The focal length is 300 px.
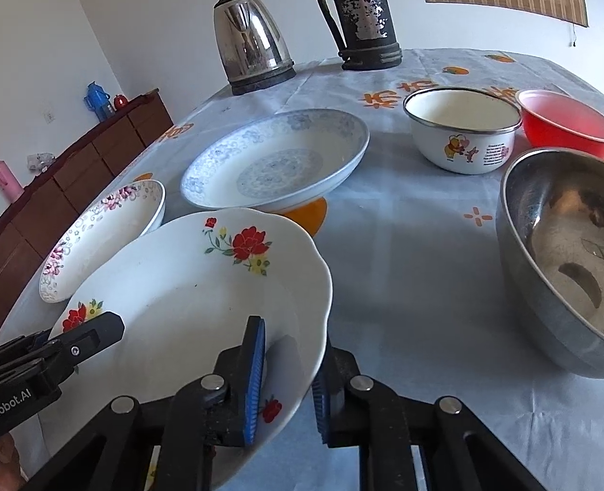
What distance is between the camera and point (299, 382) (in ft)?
0.285

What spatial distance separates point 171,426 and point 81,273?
288 mm

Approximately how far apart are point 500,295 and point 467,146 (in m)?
0.111

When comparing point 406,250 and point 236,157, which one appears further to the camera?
point 236,157

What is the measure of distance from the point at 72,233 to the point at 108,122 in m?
2.062

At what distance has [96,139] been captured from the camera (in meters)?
1.606

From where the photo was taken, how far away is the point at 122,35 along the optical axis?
5.505ft

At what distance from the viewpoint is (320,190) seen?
20.3 centimetres

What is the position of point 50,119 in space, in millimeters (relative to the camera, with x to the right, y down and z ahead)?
(-1954, -1014, 1524)

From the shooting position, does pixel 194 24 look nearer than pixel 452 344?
No

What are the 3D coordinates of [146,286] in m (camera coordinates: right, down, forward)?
(-0.102, 0.027, 0.174)

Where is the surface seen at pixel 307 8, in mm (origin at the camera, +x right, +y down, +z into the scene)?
(65, -1456, 1381)

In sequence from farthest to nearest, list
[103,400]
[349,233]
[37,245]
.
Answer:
[37,245], [349,233], [103,400]

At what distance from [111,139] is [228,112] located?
5.962ft

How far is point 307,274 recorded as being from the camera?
126 millimetres

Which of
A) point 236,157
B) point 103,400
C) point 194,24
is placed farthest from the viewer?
point 194,24

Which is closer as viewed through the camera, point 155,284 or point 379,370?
point 379,370

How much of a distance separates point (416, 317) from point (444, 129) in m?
0.133

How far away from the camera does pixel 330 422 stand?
0.068 meters

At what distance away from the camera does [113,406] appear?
0.059 meters

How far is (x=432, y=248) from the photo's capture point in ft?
0.565

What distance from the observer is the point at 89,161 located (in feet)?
5.186

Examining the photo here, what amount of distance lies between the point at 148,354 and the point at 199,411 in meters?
0.109
